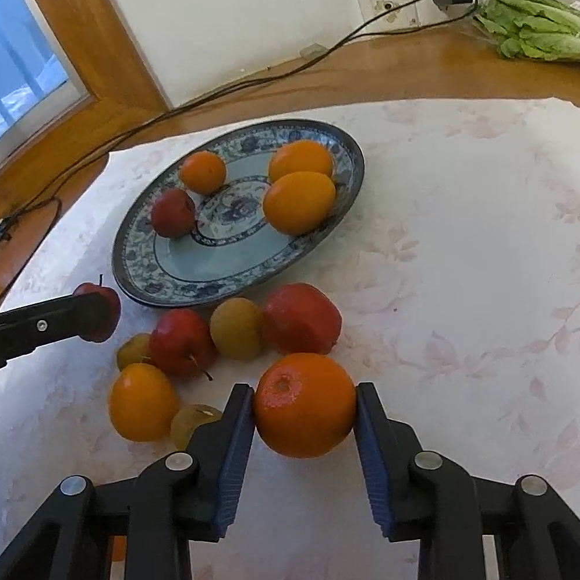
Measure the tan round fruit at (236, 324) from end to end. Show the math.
Physical size ≈ 2.7 cm
Edge pixels: (236, 297), (236, 359)
Size in pixels = 359 − 297 = 62 px
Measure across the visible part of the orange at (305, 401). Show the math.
Physical size ≈ 3.4 cm
Edge pixels: (305, 353), (305, 457)
Size in pixels = 457 − 353 = 104 px
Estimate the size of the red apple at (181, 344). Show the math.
Physical size ≈ 3.2 cm
Edge pixels: (175, 309), (187, 377)
Size in pixels = √((187 − 175)² + (377 − 309)²) = 69 px
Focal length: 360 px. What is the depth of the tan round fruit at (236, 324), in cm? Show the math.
Distance from the camera = focal length × physical size / size in pixels = 360 × 2.7 / 62 = 15.7 cm
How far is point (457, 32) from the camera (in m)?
0.385
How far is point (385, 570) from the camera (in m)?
0.098
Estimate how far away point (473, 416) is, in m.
0.120
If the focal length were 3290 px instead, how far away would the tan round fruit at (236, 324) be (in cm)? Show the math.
Distance from the camera = focal length × physical size / size in pixels = 3290 × 2.7 / 62 = 143.3 cm
